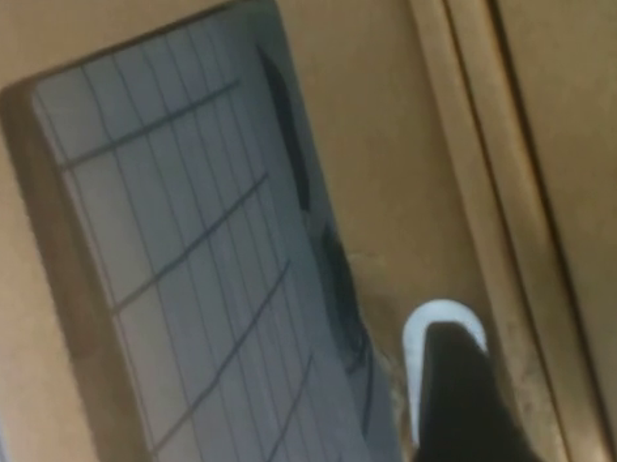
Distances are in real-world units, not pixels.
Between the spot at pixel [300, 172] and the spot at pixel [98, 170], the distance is 5.3 cm.
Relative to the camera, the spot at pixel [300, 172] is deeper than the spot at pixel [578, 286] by 2.2 cm.
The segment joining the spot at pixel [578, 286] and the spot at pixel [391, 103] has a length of 4.9 cm.
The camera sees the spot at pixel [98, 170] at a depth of 19.0 cm.
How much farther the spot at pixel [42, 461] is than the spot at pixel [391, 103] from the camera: 4.4 cm.
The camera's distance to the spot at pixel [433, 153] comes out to 15.4 cm.
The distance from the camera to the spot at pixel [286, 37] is 16.1 cm.
